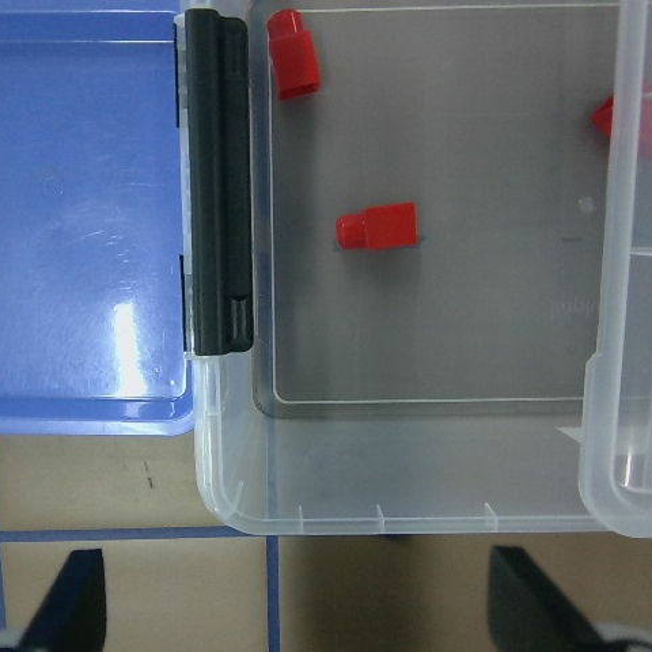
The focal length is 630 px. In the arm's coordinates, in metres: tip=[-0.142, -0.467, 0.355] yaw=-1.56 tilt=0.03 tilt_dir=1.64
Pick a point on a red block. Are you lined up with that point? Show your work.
Red block: at (379, 227)
Going straight down, the gripper lands at: (279, 352)
Gap right in the picture: about 0.074 m
Gap up in the picture: about 0.098 m
Picture right, in the arm's axes = (cos(yaw), sin(yaw)) = (cos(-1.56), sin(-1.56)) = (0.011, -1.000)
Picture up, in the arm's axes = (-sin(yaw), cos(yaw)) = (1.000, 0.011)
Move = gap right * picture right + gap up * picture up = 0.074 * (0.011, -1.000) + 0.098 * (1.000, 0.011) = (0.099, -0.073) m
Target = tip + move = (-0.142, -0.467) + (0.099, -0.073) = (-0.043, -0.540) m
Length of the move = sqrt(0.099^2 + (-0.073)^2) = 0.123 m
Lined up (within 0.02 m)? 0.123 >= 0.02, so no
